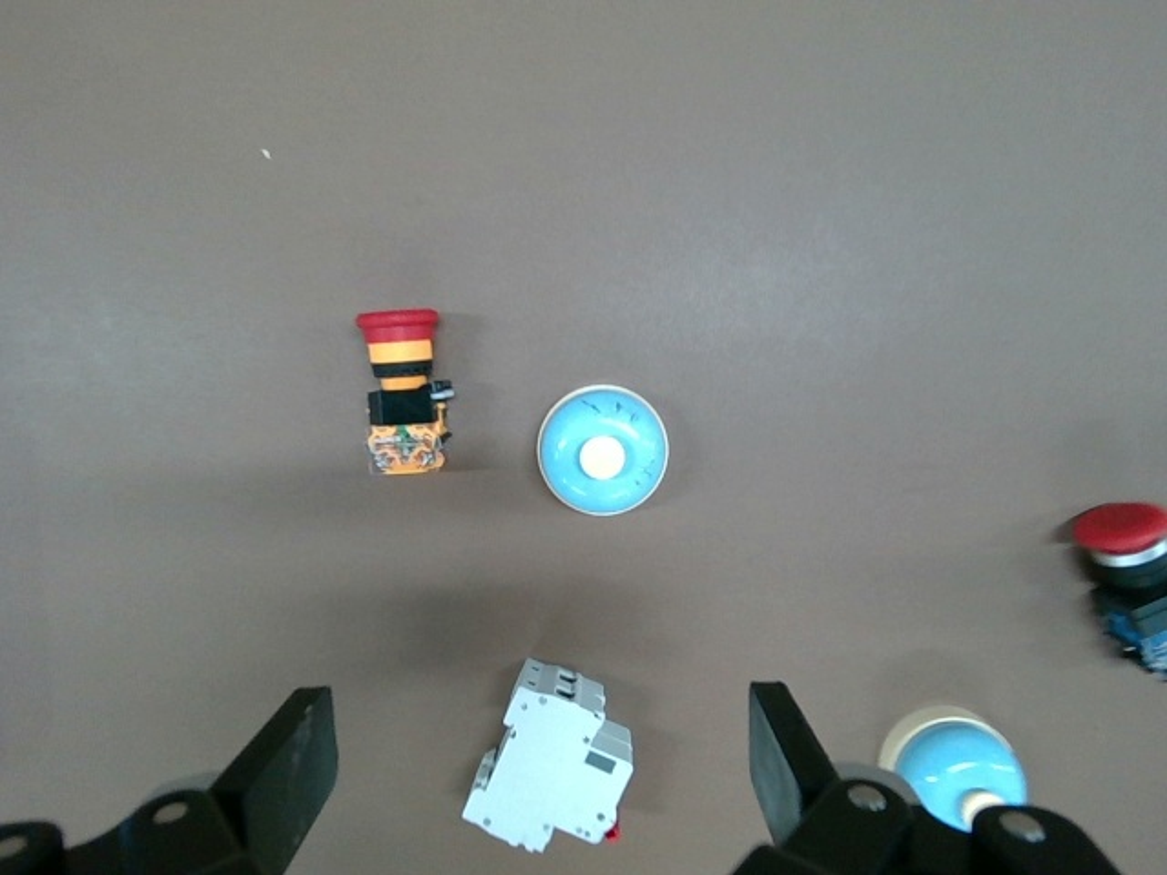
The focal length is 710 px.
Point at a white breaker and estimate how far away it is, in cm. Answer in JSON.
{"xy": [557, 773], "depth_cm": 33.2}
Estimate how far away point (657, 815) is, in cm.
37.1
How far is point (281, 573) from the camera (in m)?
0.364
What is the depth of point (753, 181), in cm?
34.0
